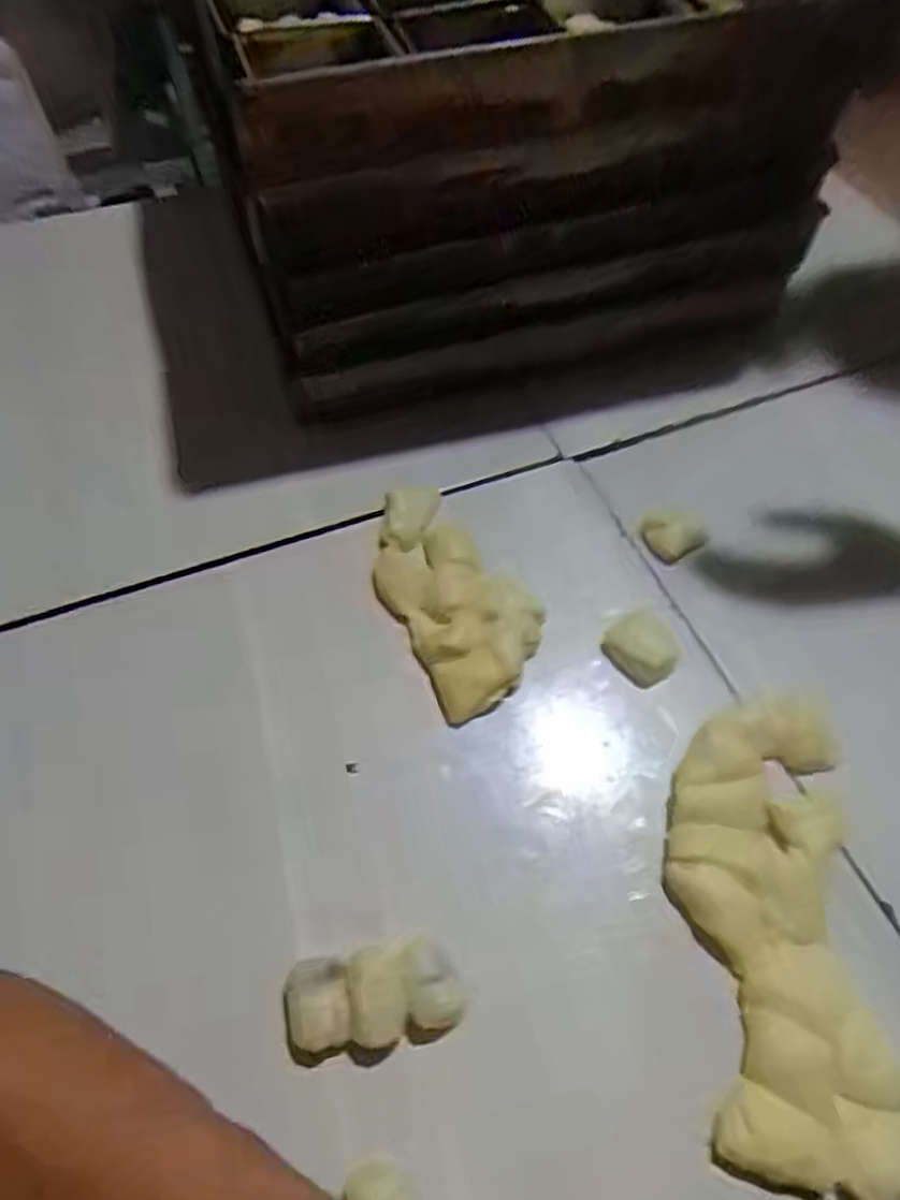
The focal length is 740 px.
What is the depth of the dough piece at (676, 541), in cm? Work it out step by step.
Edge pixels: (649, 551), (697, 523)
Physical span: about 4.3 cm
Span in pixels = sqrt((697 - 649)^2 + (551 - 523)^2) = 56 px
Distance = focal length * physical span / span in pixels = 740 * 4.3 / 56 = 56.8 cm
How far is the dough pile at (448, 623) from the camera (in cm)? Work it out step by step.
Edge pixels: (396, 491), (511, 695)
Physical span: about 16.8 cm
Span in pixels = sqrt((511 - 396)^2 + (695 - 491)^2) = 234 px
Distance = focal length * physical span / span in pixels = 740 * 16.8 / 234 = 53.1 cm
